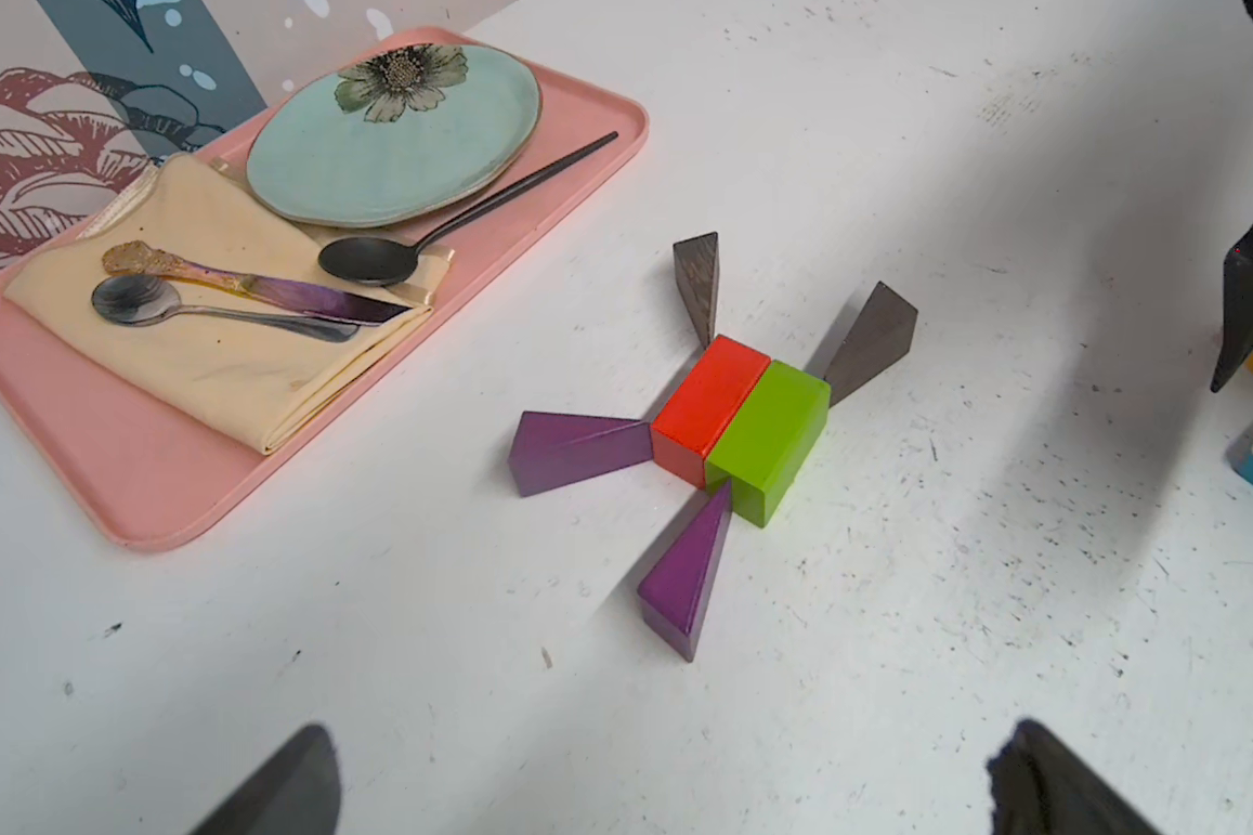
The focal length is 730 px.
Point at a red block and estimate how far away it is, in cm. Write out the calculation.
Position in the image: (715, 390)
Edge pixels: (670, 471), (737, 343)
Size in the image = sqrt((737 - 670)**2 + (471 - 343)**2) = 144 px
Actual size ~ 6.4 cm
Depth = focal length * actual size / size in the image = 730 * 6.4 / 144 = 32.4 cm
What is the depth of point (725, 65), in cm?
55.8
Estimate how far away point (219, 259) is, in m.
0.451
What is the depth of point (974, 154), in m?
0.464
